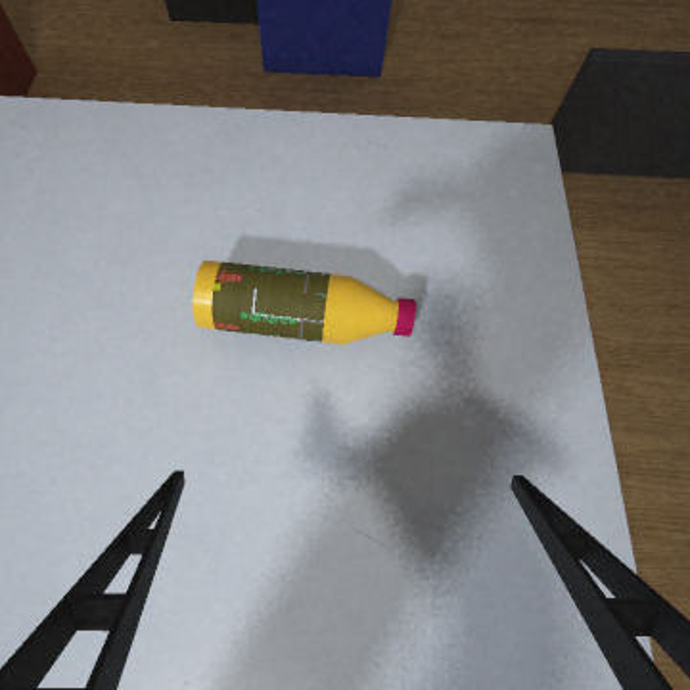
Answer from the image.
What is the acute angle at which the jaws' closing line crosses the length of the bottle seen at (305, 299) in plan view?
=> 7°
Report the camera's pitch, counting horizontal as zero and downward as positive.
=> 65°
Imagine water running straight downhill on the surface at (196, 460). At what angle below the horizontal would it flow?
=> 0°
